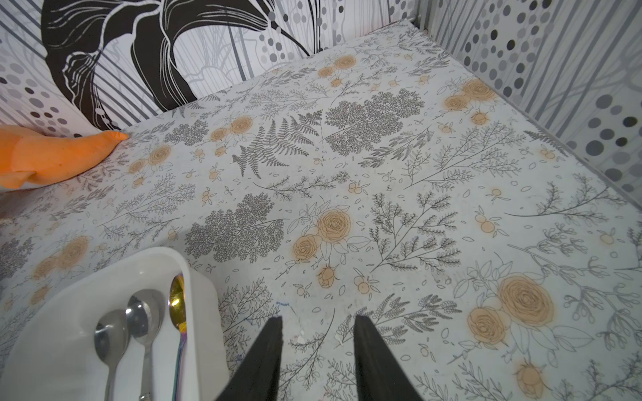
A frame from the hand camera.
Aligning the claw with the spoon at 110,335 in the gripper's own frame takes 20.8 cm to the left and 12.4 cm down.
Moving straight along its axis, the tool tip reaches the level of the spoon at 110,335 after 8.0 cm.
